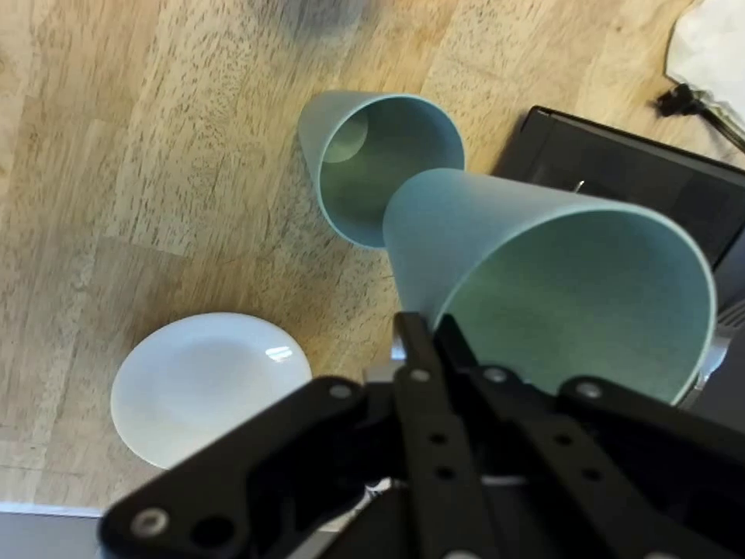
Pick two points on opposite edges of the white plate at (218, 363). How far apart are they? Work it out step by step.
Actual size ≈ 16.2 cm
Edges: (116, 429), (278, 327)
Apparent size = √((278 − 116)² + (429 − 327)²) = 191 px
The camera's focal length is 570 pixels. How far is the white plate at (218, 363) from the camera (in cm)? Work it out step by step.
Depth = focal length × actual size ÷ apparent size = 570 × 16.2 ÷ 191 = 48.3 cm
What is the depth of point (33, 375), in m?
0.457
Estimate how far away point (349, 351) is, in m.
0.531
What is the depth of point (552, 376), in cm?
21.1
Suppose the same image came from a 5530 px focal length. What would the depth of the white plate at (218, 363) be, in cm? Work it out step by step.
Depth = focal length × actual size ÷ apparent size = 5530 × 16.2 ÷ 191 = 469.0 cm
